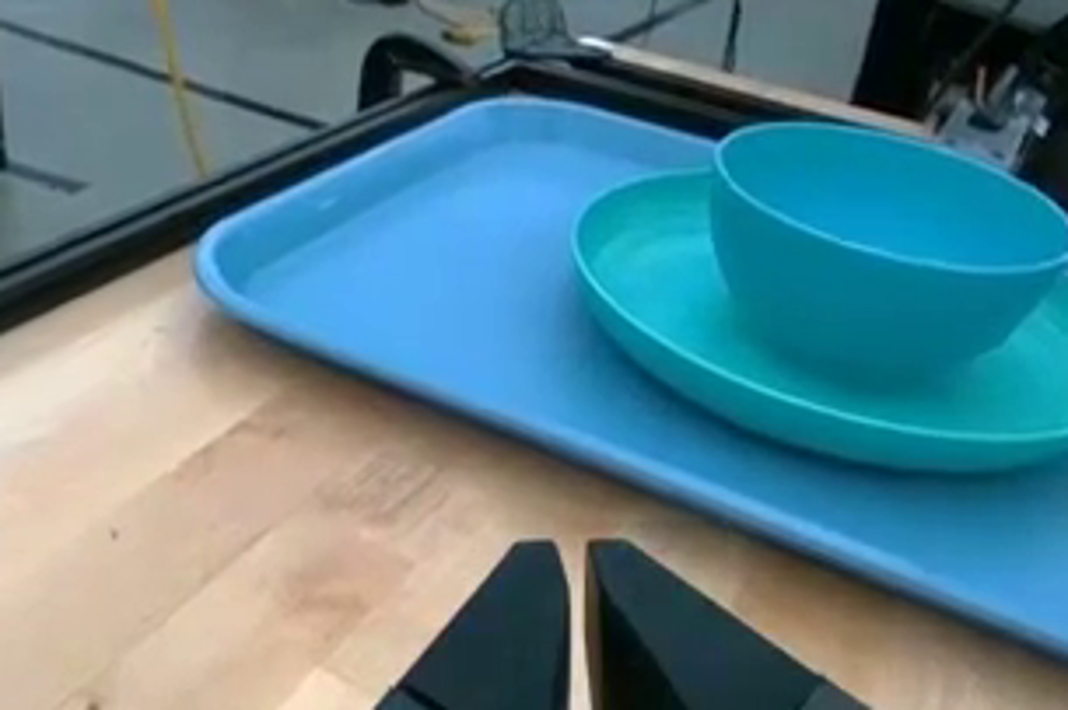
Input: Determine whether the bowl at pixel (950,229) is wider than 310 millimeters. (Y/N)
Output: N
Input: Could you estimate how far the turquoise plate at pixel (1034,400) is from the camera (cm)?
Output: The depth is 47.6 centimeters.
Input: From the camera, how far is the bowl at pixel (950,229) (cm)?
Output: That's 50.9 centimeters.
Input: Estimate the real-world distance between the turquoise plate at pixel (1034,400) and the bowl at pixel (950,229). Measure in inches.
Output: My estimate is 3.4 inches.
